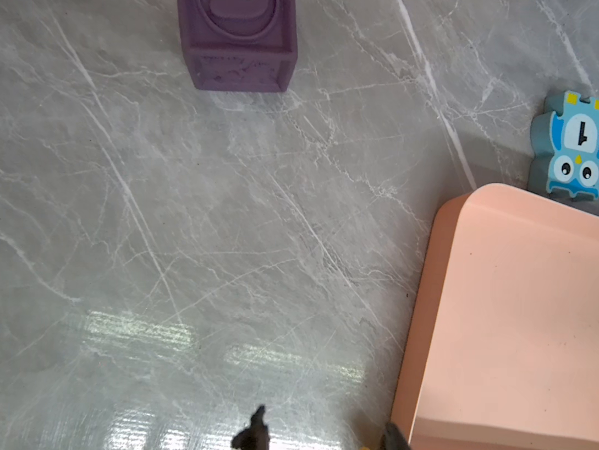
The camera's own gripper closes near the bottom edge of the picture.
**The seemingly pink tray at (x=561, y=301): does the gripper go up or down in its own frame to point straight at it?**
down

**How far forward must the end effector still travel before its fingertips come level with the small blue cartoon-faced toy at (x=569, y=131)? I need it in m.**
0.204 m

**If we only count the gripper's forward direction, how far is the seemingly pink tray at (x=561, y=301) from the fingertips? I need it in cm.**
17.4 cm

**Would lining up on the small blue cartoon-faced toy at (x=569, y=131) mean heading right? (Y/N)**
Y

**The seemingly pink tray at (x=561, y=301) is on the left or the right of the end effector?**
right

